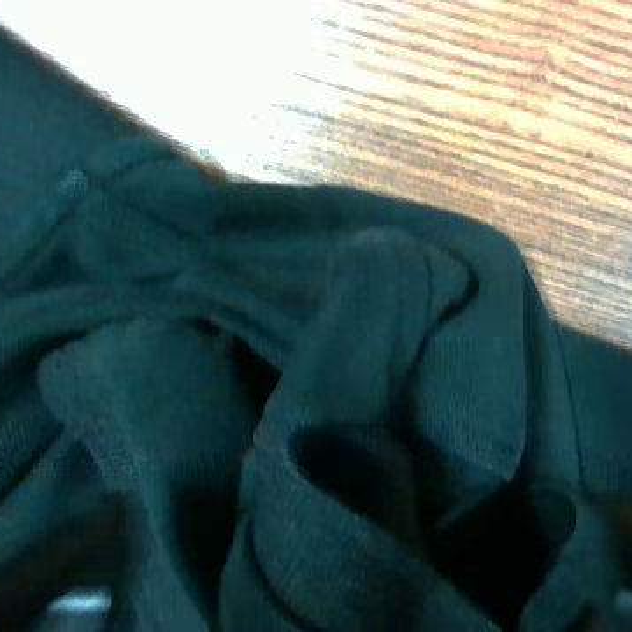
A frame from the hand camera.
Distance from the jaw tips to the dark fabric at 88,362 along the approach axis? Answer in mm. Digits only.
26

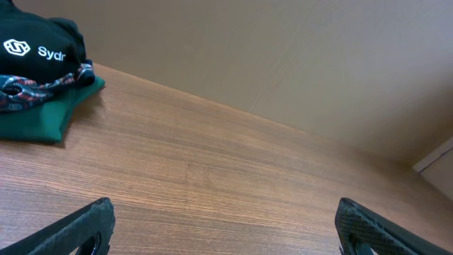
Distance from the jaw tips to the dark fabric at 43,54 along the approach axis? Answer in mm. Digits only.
230

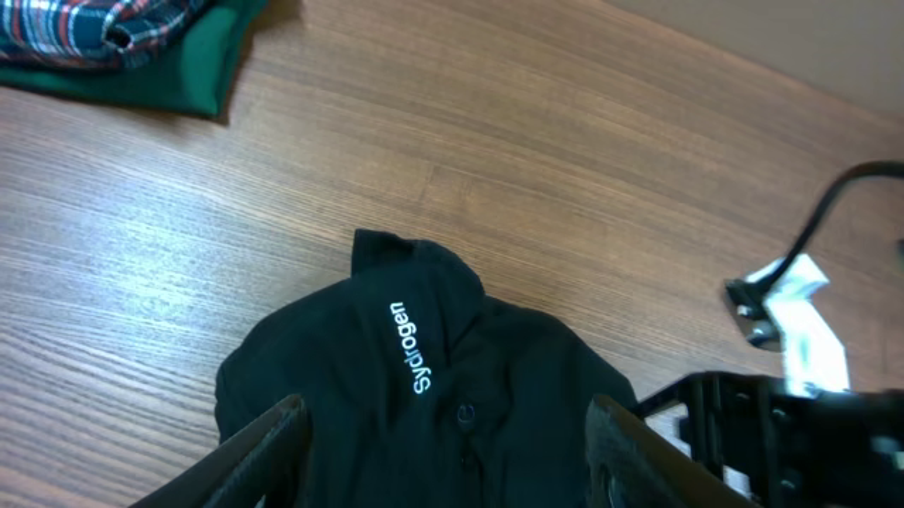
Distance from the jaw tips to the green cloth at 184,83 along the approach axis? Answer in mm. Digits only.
305

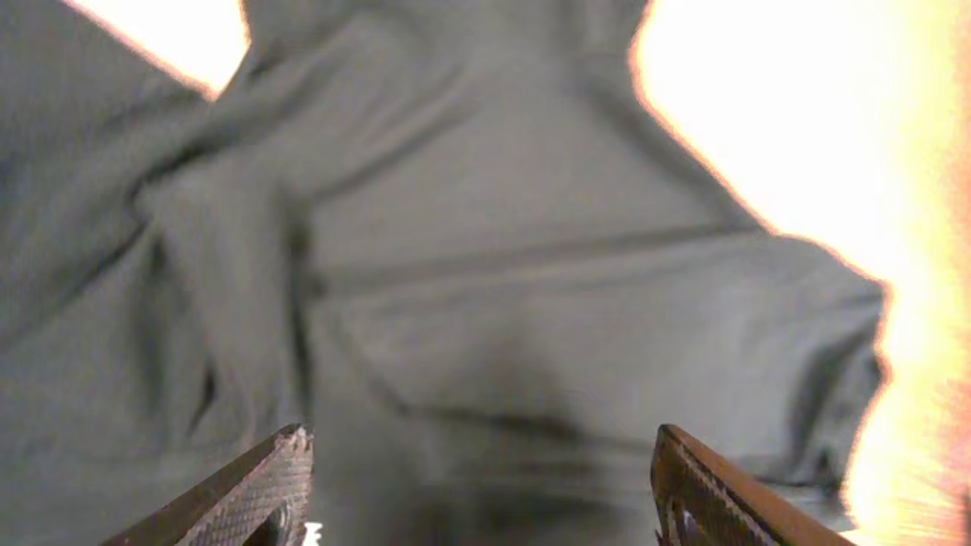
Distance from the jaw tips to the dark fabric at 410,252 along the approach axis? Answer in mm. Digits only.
145

